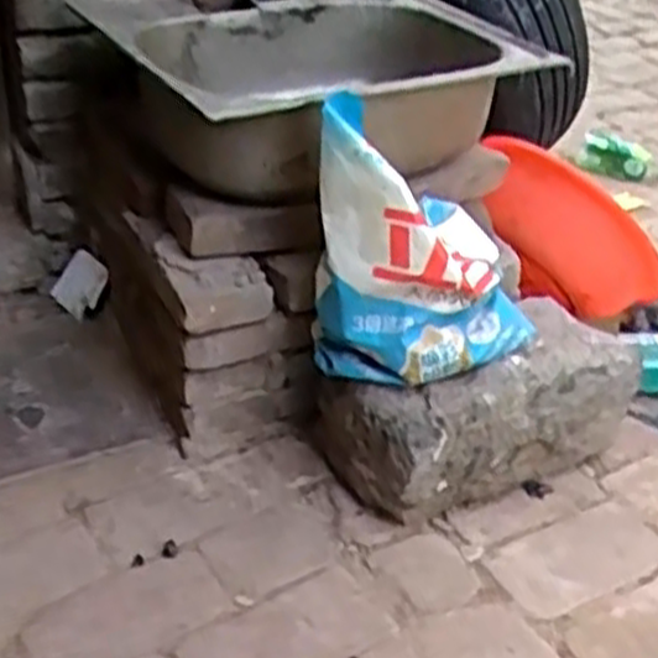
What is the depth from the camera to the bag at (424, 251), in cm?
109.7
